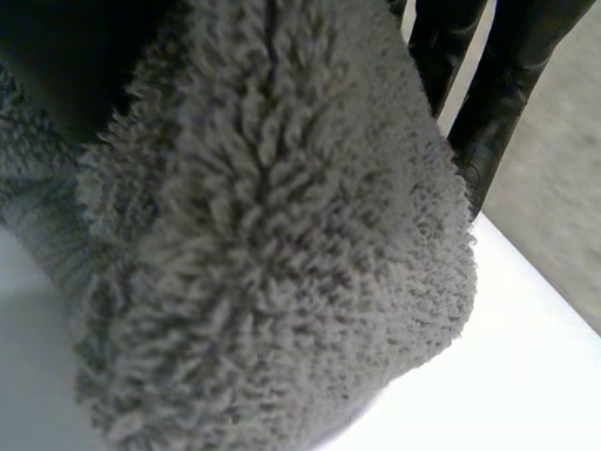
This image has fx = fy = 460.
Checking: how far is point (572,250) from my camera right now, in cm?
Its depth is about 55.9 centimeters.
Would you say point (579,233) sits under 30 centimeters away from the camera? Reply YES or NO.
NO
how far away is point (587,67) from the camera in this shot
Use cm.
Looks like 54.3 centimeters.
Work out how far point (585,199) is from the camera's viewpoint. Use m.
Approximately 0.549 meters.
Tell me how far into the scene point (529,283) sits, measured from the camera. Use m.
Close to 0.501 meters.
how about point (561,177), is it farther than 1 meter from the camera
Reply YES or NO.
NO
